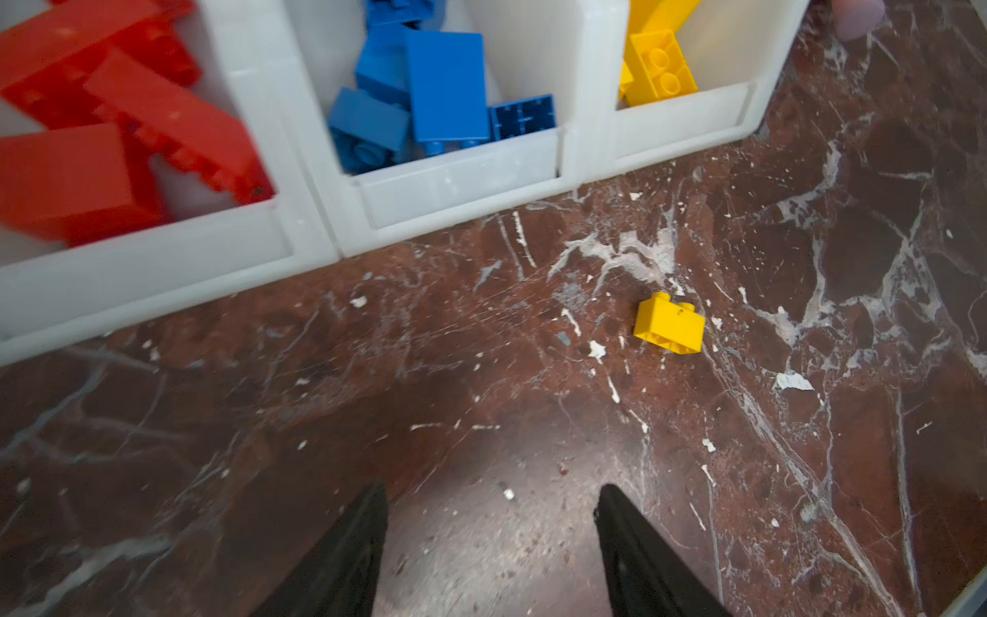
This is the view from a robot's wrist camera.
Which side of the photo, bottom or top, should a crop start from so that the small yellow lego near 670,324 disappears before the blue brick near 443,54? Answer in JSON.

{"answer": "bottom"}

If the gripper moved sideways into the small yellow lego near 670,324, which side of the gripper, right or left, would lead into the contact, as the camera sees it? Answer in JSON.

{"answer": "right"}

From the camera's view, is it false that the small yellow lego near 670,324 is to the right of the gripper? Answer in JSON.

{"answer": "no"}

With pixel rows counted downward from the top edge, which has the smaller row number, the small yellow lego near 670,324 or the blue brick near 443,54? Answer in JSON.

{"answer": "the blue brick"}

